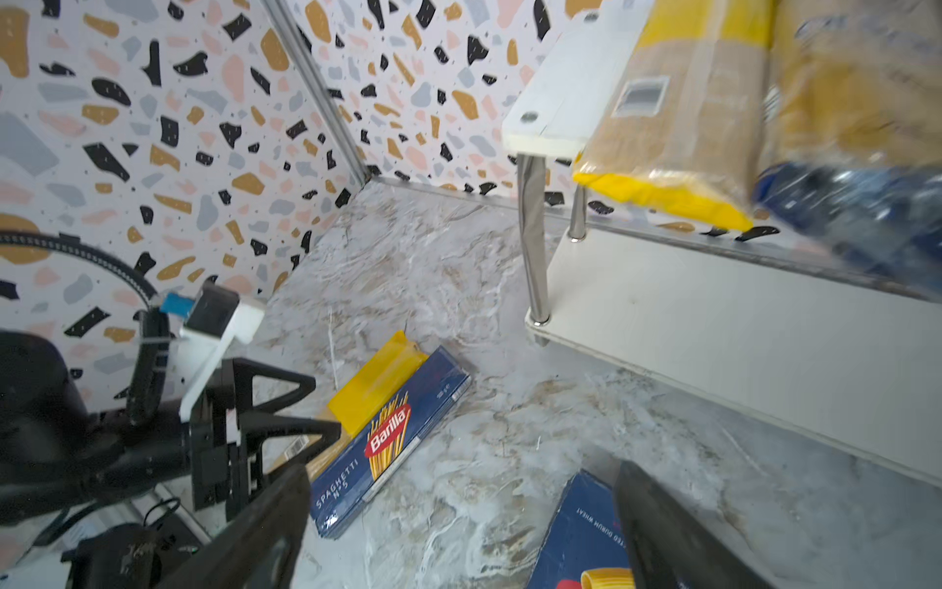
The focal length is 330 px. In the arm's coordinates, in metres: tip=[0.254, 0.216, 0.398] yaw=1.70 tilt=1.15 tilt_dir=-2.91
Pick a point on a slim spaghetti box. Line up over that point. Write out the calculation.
Slim spaghetti box: at (354, 477)
Going straight down, the gripper lands at: (537, 554)
Offset right in the picture ≈ -0.227 m
Offset up in the picture ≈ 0.076 m
Picture right, in the arm's axes = (cos(yaw), sin(yaw)) = (cos(1.70), sin(1.70)) = (-0.129, 0.992)
Picture up, in the arm's axes = (-sin(yaw), cos(yaw)) = (-0.992, -0.129)
Move = offset right × picture right + offset up × picture up = -0.227 × (-0.129, 0.992) + 0.076 × (-0.992, -0.129) = (-0.046, -0.235) m
New position = tip + move = (0.254, 0.216) + (-0.046, -0.235) = (0.208, -0.019) m
Length of the move = √((-0.046)² + (-0.235)²) = 0.239 m
Lined up before moving (within 0.02 m)? 0.239 ≥ 0.02, so no
